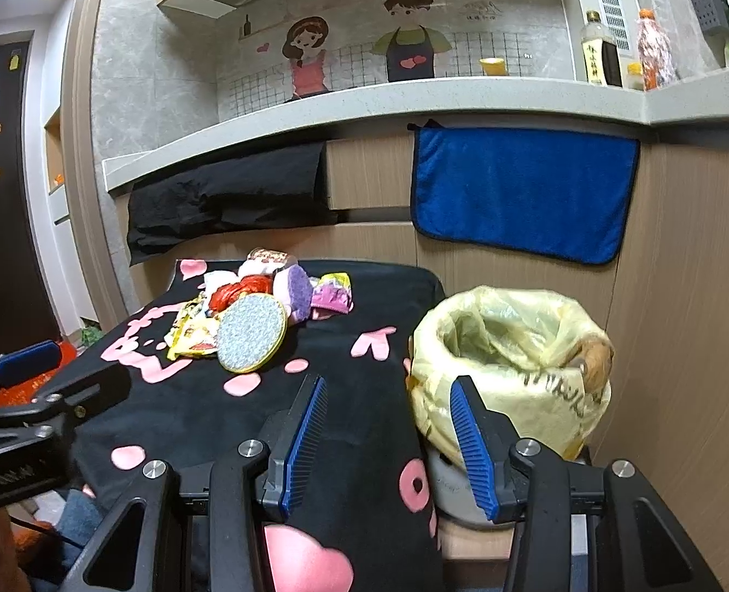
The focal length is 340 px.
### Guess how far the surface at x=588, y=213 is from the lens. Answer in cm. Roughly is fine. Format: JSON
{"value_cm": 44}

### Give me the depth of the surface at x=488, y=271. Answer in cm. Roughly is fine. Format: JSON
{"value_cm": 54}

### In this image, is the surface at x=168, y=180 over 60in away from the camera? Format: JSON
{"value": false}

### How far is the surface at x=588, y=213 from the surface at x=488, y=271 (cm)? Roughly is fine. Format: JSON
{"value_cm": 20}

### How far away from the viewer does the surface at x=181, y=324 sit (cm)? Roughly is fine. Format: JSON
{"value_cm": 47}

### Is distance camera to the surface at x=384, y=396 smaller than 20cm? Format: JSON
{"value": false}

